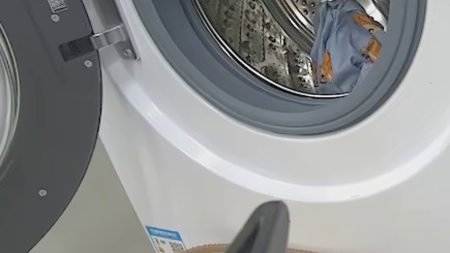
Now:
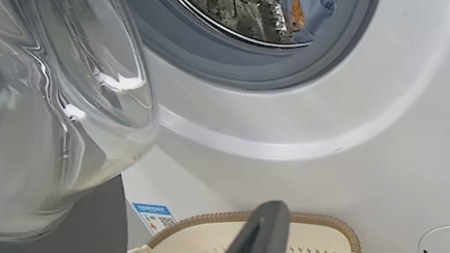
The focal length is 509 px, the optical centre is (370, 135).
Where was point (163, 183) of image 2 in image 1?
[178, 211]
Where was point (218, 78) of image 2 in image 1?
[250, 120]
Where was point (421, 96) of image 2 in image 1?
[438, 156]
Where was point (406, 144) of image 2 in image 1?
[418, 197]
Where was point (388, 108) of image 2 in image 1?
[405, 164]
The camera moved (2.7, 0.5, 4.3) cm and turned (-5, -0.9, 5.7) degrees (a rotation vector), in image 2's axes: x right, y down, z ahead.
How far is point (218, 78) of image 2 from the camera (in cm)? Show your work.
In image 1: (250, 120)
Lens distortion: small
Corrected for the turn = (250, 120) rotated by (5, 0.9, -5.7) degrees = (255, 87)
Parallax in x = 255 - 218 = 37 px
Pixels from centre = 255 - 370 = -115 px
Depth = (focal length * move right - pixels from centre * move ahead) / parallax = (509 * 2.7 - (-115) * 4.3) / 37 = (1374.3 - (-494.5)) / 37 = 1868.8 / 37 = 50.5 cm
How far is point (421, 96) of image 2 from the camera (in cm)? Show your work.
In image 1: (438, 156)
Lens distortion: small
Corrected for the turn = (438, 156) rotated by (5, 0.9, -5.7) degrees = (446, 104)
Parallax in x = 446 - 421 = 25 px
Pixels from centre = 446 - 370 = 76 px
Depth = (focal length * move right - pixels from centre * move ahead) / parallax = (509 * 2.7 - 76 * 4.3) / 25 = (1374.3 - 326.8) / 25 = 1047.5 / 25 = 41.9 cm
